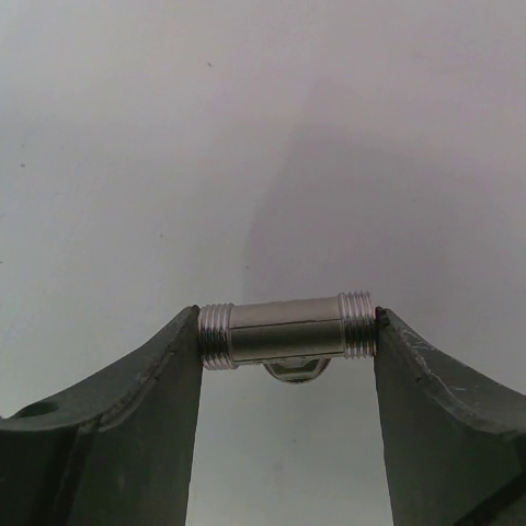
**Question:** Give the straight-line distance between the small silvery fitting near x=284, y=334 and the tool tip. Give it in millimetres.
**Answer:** Something like 15 mm.

